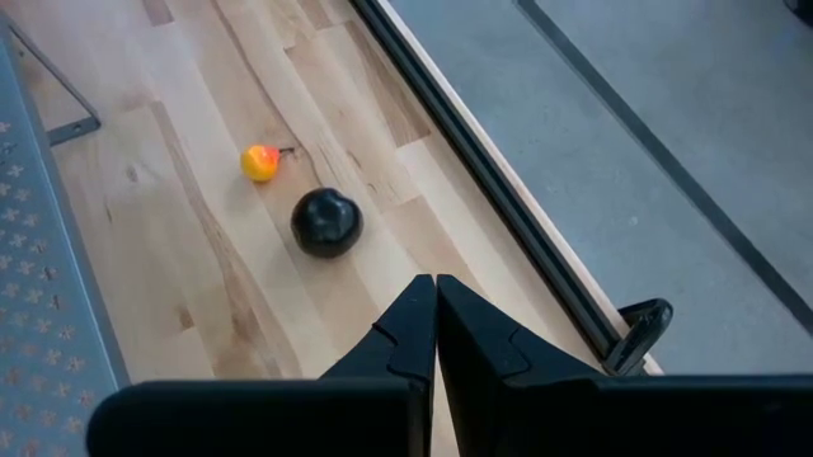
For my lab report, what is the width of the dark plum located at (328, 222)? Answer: 5.6 cm
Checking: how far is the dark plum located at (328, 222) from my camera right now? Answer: 32.3 cm
